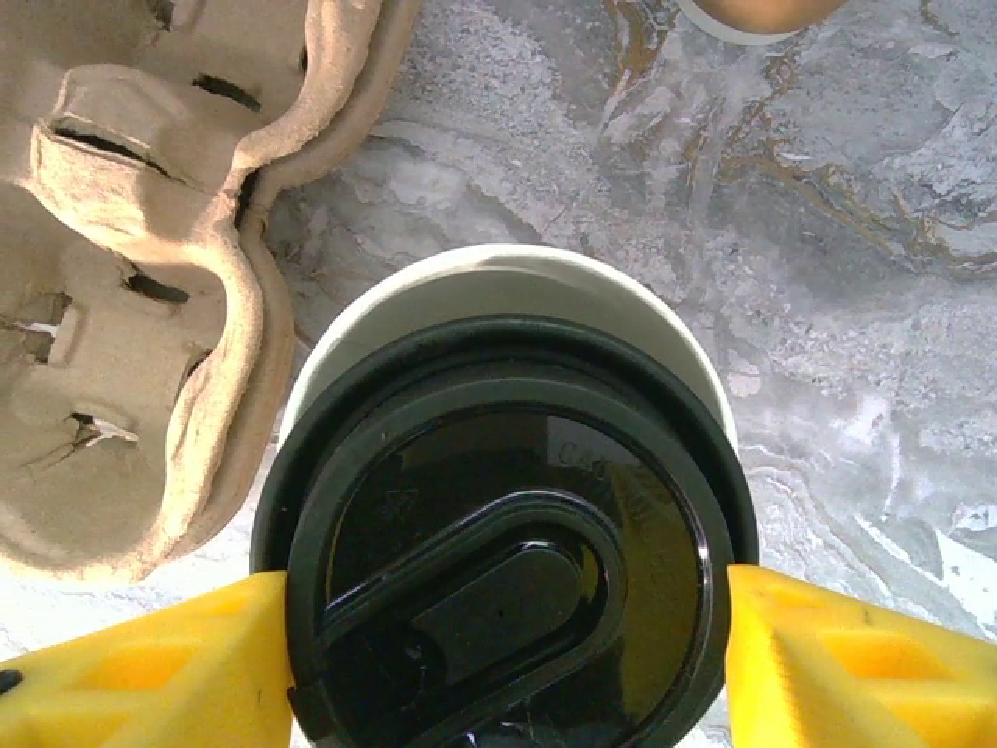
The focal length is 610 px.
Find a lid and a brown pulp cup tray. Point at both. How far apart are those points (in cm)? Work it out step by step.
Lid: at (510, 552), depth: about 9.2 cm
Brown pulp cup tray: at (161, 117), depth: about 14.2 cm
Offset in the image plane: about 11.9 cm
Depth offset = 14.2 - 9.2 = 5.0 cm
Distance = sqrt(offset in the image plane^2 + depth offset^2) = sqrt(11.9^2 + 5.0^2) = 12.9 cm
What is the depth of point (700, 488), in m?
0.091
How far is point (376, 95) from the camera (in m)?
0.154
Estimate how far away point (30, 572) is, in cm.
14.5
